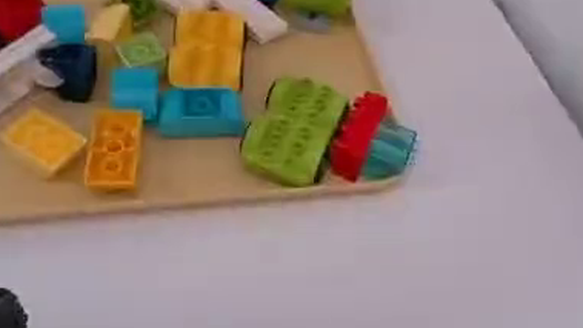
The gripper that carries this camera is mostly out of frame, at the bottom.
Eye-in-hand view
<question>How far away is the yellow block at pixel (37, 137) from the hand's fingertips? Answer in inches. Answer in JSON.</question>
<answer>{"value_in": 14.2}</answer>
